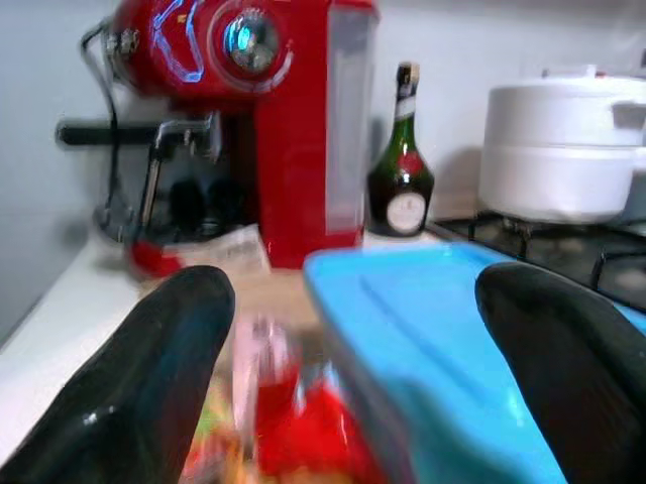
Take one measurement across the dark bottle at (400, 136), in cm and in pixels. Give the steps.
Actual size ≈ 24.2 cm
Opposite edges: (400, 65), (400, 236)
Size in pixels = 236 - 65 = 171 px
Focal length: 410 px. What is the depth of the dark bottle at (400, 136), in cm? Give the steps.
Distance = focal length · actual size / size in pixels = 410 · 24.2 / 171 = 58.0 cm
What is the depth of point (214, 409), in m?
0.19
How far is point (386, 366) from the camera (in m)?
0.15
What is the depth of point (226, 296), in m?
0.10
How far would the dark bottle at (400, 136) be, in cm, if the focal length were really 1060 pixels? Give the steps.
Distance = focal length · actual size / size in pixels = 1060 · 24.2 / 171 = 150.0 cm
